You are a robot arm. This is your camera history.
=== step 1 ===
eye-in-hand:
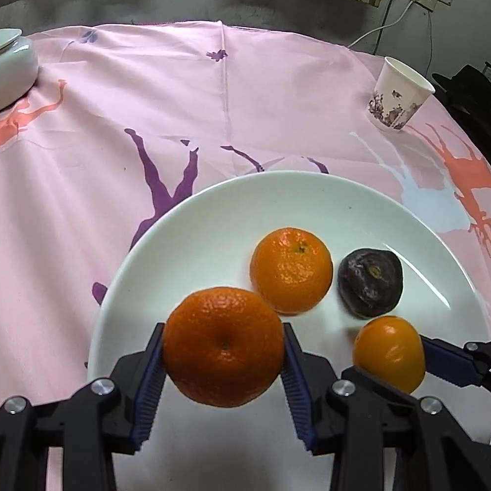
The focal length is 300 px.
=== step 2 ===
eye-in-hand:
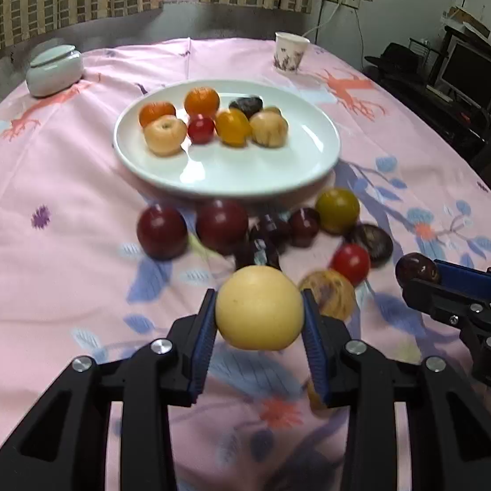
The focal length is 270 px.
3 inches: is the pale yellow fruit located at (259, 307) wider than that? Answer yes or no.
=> No.
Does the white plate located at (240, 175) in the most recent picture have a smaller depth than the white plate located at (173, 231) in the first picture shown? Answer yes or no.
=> No.
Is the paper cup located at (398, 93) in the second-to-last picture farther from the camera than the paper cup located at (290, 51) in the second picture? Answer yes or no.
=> No.
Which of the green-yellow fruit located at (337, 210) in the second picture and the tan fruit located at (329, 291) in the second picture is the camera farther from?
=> The green-yellow fruit.
